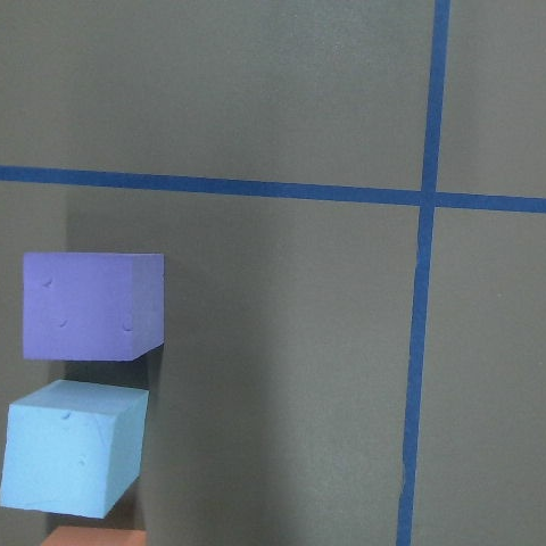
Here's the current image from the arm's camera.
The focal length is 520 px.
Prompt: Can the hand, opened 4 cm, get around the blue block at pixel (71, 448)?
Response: no

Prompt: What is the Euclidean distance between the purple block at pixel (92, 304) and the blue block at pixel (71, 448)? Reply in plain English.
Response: Just about 8.2 cm.

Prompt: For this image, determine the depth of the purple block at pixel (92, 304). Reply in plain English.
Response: Maybe 29.4 cm.

